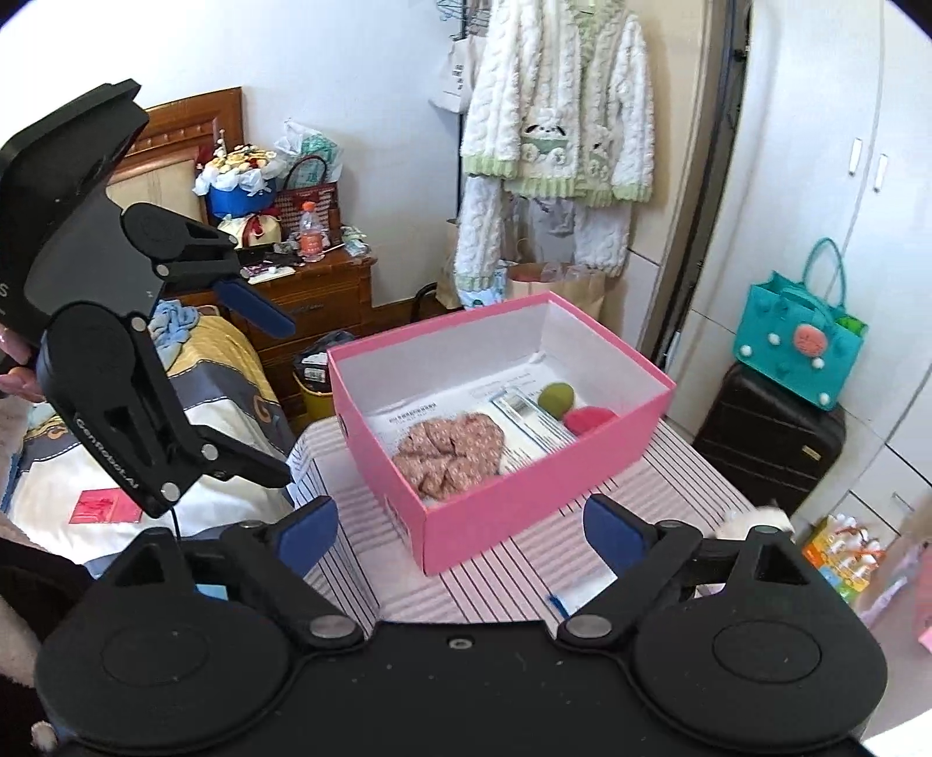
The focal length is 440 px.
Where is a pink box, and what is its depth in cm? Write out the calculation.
Location: (396, 379)
Edge pixels: (456, 313), (559, 508)
Size in the image = sqrt((559 - 456)^2 + (508 - 313)^2) = 221 px
Real size ≈ 23.0 cm
Distance = focal length * real size / size in the image = 440 * 23.0 / 221 = 45.8 cm
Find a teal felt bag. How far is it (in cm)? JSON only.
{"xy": [804, 343], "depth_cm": 70.0}
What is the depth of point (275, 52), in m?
0.91
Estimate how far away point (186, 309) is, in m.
1.02
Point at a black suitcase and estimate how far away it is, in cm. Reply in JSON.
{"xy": [775, 445], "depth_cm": 81.1}
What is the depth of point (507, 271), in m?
1.36
